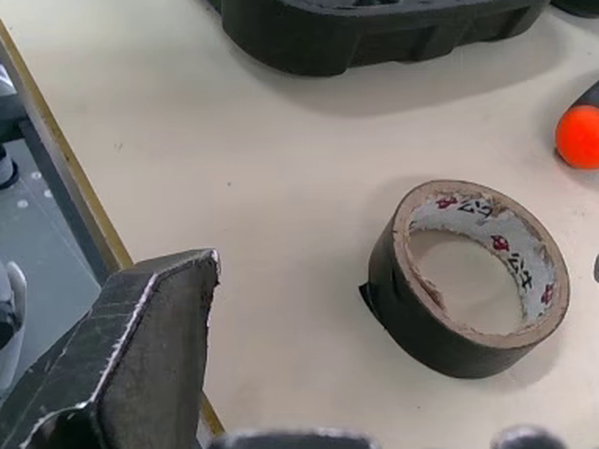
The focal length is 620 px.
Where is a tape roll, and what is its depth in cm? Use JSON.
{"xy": [402, 299], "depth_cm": 15.0}
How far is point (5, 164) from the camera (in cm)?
90.2
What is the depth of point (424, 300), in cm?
14.6
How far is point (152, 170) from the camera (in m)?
0.166
